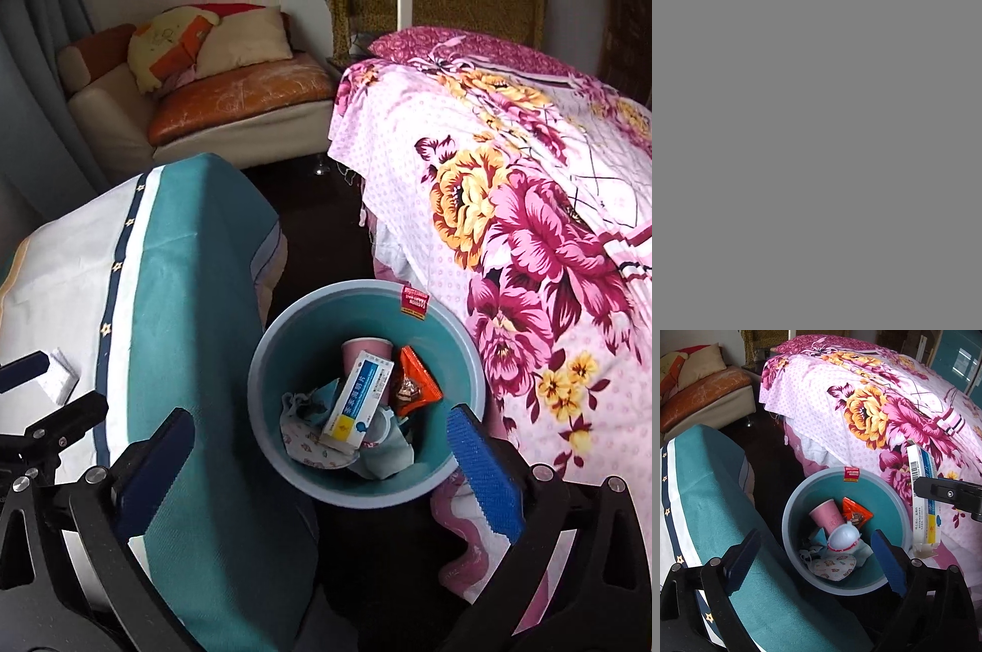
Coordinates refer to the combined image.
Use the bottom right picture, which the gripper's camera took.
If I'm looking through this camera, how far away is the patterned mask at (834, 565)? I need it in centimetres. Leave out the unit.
26.3

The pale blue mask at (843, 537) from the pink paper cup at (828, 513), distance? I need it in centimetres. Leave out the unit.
6.3

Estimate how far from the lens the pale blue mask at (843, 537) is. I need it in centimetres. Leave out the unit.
31.5

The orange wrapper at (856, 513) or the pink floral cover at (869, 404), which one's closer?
pink floral cover

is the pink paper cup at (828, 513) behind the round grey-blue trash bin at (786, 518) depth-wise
yes

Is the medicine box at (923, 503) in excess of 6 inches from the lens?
no

